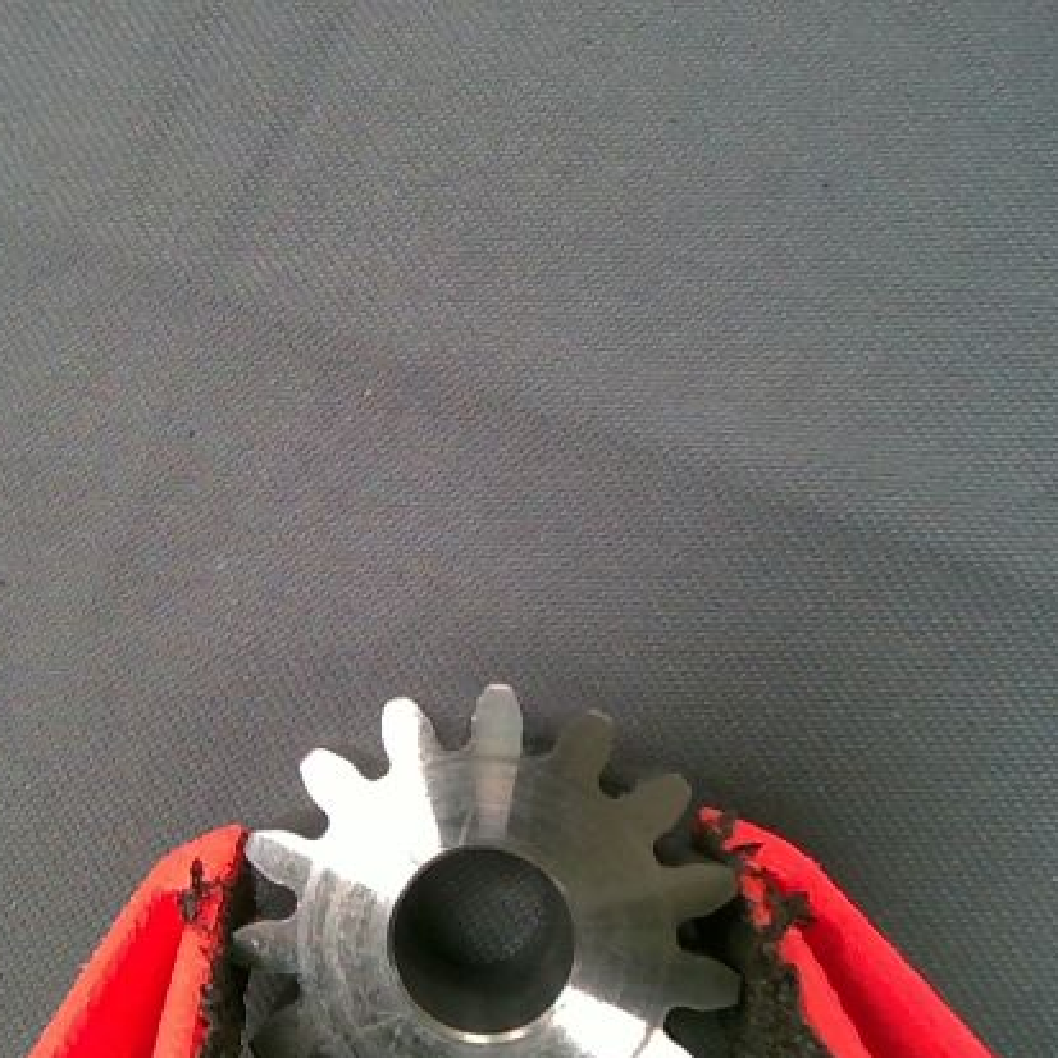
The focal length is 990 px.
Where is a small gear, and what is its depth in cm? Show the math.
Location: (505, 1049)
Edges: (239, 952), (677, 941)
Apparent span = sqrt((677 - 239)^2 + (952 - 941)^2) = 438 px
Physical span ≈ 3.6 cm
Depth = focal length * physical span / apparent span = 990 * 3.6 / 438 = 8.1 cm
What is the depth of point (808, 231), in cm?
10.9
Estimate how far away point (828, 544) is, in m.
0.107
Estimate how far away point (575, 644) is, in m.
0.108
